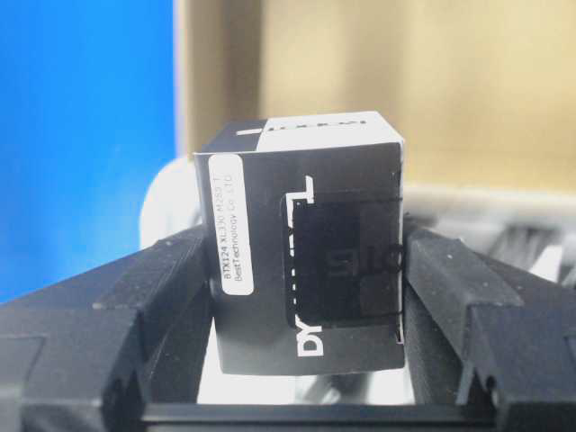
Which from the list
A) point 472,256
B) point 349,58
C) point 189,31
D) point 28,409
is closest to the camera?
point 28,409

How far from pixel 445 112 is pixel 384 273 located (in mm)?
238

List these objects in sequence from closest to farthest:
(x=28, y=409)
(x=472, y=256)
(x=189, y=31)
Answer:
1. (x=28, y=409)
2. (x=472, y=256)
3. (x=189, y=31)

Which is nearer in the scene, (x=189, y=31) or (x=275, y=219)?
(x=275, y=219)

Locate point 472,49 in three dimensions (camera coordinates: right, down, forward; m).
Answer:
(0.106, -0.098, 0.329)

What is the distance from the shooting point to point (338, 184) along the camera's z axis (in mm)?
120

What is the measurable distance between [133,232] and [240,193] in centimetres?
28.8

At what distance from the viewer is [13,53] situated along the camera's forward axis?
0.371m

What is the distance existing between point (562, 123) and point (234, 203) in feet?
0.904

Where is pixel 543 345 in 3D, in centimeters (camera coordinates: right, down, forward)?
(3.6, 1.7, 8.1)

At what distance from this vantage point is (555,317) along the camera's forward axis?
0.290 feet

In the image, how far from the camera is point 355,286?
0.420 ft

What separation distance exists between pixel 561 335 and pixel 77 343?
0.068 metres

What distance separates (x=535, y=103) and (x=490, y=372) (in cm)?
28.8

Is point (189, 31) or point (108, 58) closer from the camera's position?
point (189, 31)

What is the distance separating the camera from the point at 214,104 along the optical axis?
31.4 centimetres

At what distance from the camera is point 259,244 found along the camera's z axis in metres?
0.126

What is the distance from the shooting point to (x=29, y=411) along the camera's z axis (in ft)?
0.262

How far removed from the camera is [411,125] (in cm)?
34.7

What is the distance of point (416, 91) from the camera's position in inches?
13.41

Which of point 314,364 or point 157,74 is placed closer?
point 314,364

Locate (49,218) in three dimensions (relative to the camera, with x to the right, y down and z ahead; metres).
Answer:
(-0.162, -0.004, 0.402)
